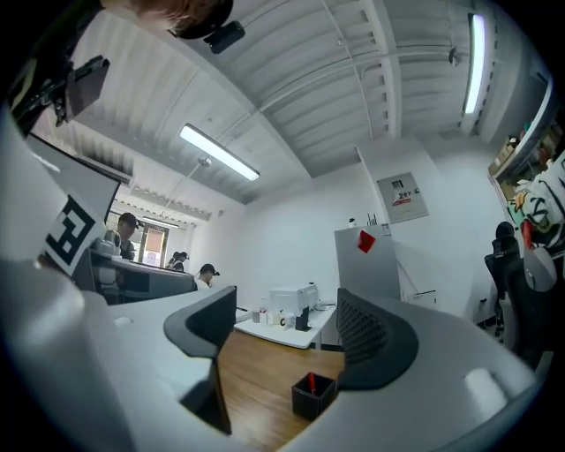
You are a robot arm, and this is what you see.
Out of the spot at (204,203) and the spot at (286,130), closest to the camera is the spot at (286,130).
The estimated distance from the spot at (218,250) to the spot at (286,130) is 3.08 m.
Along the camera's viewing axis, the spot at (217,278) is 2.96 m out.
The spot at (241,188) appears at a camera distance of 2.77 m.
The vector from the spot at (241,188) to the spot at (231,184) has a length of 0.23 m.
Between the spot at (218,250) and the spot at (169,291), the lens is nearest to the spot at (169,291).
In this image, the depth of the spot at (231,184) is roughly 2.64 m.
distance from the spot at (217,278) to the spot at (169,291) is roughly 3.48 m
